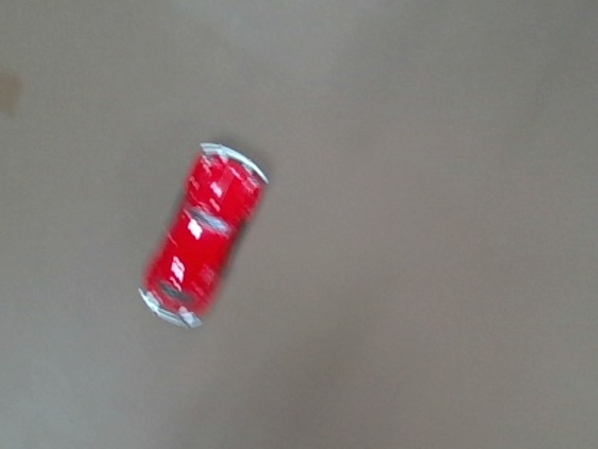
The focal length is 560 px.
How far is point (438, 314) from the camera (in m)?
0.406
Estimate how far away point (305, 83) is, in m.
0.354
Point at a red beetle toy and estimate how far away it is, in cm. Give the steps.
Location: (226, 185)
Opposite edges: (165, 320), (239, 153)
Size in pixels = √((239 - 165)² + (320 - 153)²) = 183 px
Physical size ≈ 12.3 cm
Distance from the camera = focal length · physical size / size in pixels = 560 · 12.3 / 183 = 37.6 cm
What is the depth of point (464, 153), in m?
0.375
